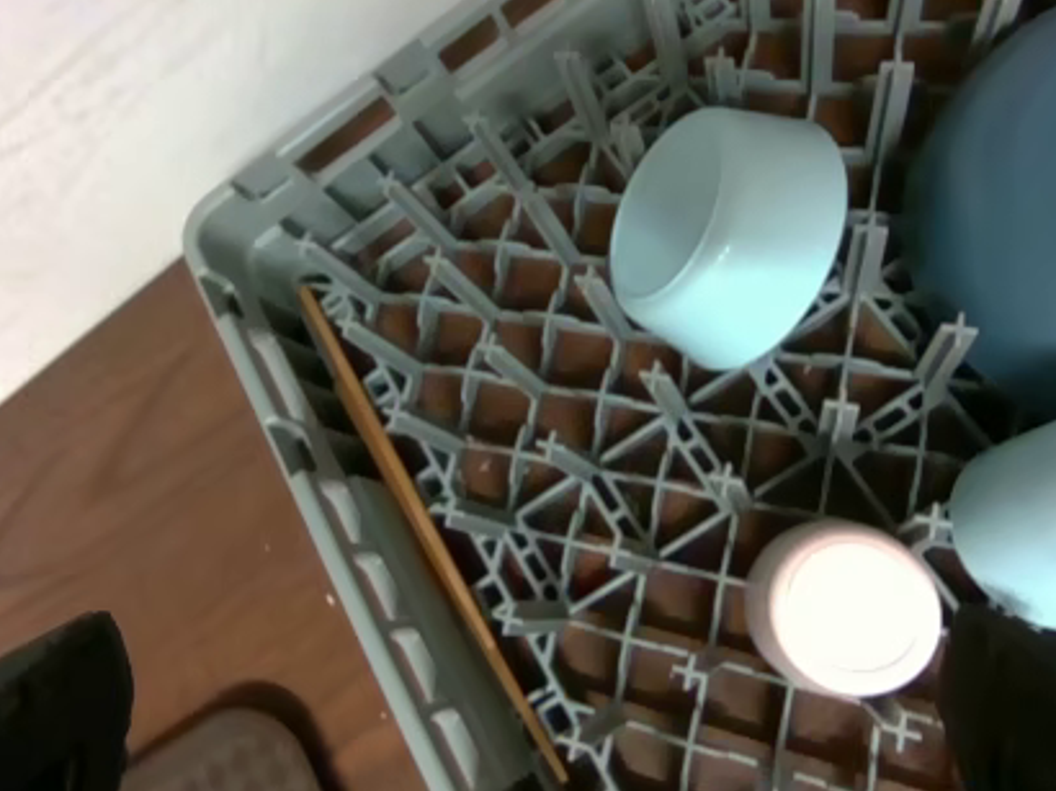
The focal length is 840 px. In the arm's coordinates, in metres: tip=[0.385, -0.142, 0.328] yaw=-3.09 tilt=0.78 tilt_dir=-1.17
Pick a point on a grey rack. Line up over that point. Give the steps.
Grey rack: pixel (616, 465)
Going straight down, the gripper lands at: (737, 644)
Gap right in the image ≈ -0.054 m
Gap up in the image ≈ 0.087 m
Image right, in the arm's axes = (cos(yaw), sin(yaw)) = (cos(-3.09), sin(-3.09)) = (-0.999, -0.052)
Image up, in the arm's axes = (-sin(yaw), cos(yaw)) = (0.052, -0.999)
Move = gap right * image right + gap up * image up = -0.054 * (-0.999, -0.052) + 0.087 * (0.052, -0.999) = (0.058, -0.084) m
Target = tip + move = (0.385, -0.142) + (0.058, -0.084) = (0.443, -0.226) m
Distance to move = sqrt(0.058^2 + (-0.084)^2) = 0.102 m
Lined up already (within 0.02 m)? 0.102 >= 0.02, so no
